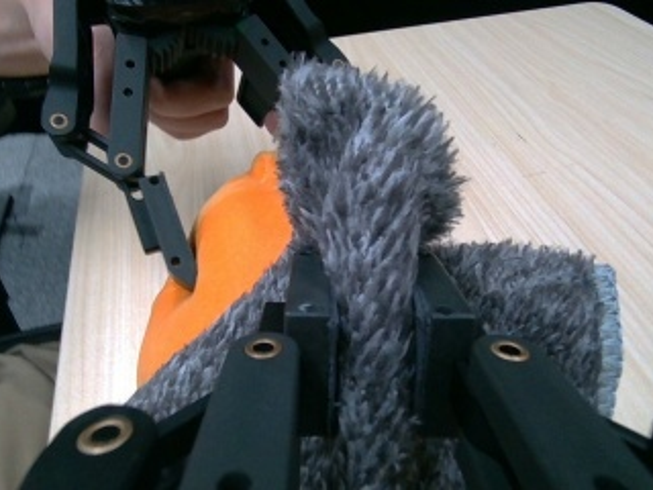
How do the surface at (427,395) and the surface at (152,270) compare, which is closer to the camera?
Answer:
surface at (427,395)
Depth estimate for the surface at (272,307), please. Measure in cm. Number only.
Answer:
8.7
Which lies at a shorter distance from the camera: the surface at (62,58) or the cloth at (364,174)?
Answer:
cloth at (364,174)
